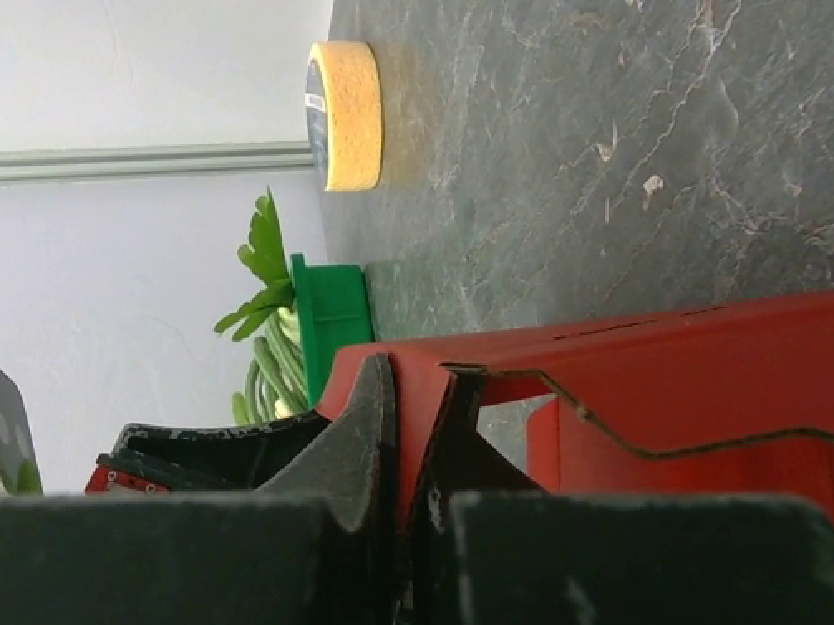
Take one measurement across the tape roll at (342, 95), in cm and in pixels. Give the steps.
Physical size ~ 10.3 cm
Edge pixels: (344, 42), (344, 189)
Size in the image = 189 - 42 = 147 px
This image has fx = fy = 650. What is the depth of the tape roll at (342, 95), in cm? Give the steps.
Distance = focal length * physical size / size in the image = 650 * 10.3 / 147 = 45.5 cm
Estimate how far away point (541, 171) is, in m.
0.23
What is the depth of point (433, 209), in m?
0.36
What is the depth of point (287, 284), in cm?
52.2
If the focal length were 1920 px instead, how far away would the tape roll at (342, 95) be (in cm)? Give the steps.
Distance = focal length * physical size / size in the image = 1920 * 10.3 / 147 = 134.5 cm
